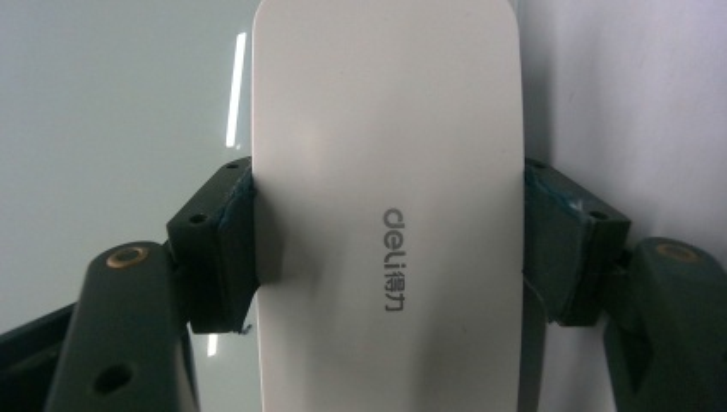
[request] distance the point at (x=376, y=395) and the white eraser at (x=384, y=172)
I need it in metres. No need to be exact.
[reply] 0.05 m.
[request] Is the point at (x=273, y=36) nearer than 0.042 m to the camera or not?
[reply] Nope.
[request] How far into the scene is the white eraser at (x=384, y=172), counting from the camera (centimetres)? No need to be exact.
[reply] 9 cm.
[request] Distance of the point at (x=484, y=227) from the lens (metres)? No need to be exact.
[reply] 0.09 m.
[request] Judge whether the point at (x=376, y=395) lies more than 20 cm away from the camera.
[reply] Nope.
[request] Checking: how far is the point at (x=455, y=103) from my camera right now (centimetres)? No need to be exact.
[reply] 9 cm.
